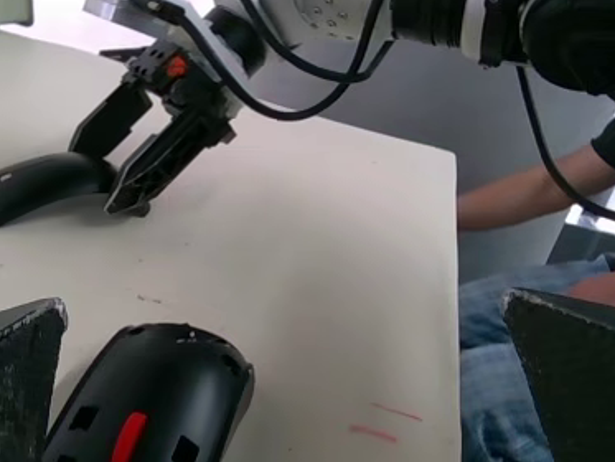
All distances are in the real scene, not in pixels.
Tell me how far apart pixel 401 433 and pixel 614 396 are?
0.207m

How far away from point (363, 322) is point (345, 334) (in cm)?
2.0

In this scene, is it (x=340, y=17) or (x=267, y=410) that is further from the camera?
(x=340, y=17)

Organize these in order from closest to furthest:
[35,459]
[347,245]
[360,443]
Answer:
1. [35,459]
2. [360,443]
3. [347,245]

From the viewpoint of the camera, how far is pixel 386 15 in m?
0.375

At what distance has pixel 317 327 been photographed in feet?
1.104

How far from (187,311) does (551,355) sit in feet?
0.799

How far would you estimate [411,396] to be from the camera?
30.3cm

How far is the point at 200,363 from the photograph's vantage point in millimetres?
242

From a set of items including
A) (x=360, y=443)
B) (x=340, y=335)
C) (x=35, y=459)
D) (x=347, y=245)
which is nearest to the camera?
(x=35, y=459)

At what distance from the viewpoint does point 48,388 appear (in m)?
0.089

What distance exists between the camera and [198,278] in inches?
13.78

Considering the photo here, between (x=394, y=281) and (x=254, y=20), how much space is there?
179 mm

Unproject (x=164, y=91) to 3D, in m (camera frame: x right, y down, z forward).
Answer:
(-0.084, -0.082, 0.382)

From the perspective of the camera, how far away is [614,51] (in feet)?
1.092

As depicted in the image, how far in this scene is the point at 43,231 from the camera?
351 millimetres

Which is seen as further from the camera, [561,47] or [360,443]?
[561,47]

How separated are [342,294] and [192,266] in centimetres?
8.6

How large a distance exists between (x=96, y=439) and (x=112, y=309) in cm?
10.3

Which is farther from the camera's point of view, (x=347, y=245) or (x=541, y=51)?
(x=347, y=245)

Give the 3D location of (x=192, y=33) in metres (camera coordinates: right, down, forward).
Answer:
(-0.063, -0.107, 0.355)

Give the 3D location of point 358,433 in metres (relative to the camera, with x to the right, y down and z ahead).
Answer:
(0.021, 0.083, 0.269)

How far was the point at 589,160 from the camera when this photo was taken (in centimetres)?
116.9
